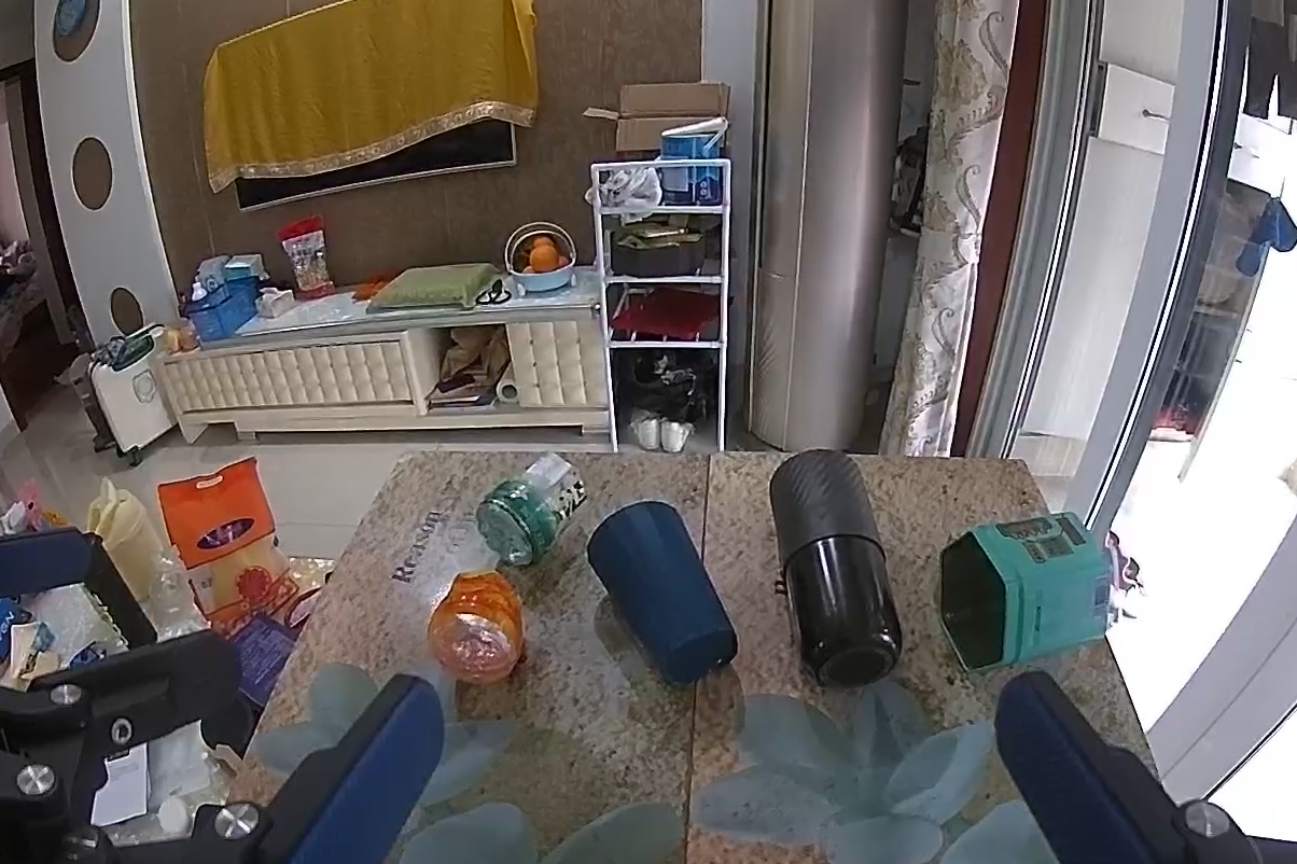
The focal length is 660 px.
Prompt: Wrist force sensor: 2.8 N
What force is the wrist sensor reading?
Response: 2.8 N

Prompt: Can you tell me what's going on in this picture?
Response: Several colourful containers lie on their sides on a speckled stone-look table in a cluttered living room, with parts of a robotic gripper in the foreground.

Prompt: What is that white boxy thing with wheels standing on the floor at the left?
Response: It looks like a white suitcase.

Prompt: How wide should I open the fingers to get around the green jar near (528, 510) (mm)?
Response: 60mm.

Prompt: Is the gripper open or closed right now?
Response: It is open, with its two fingers spread wide apart.

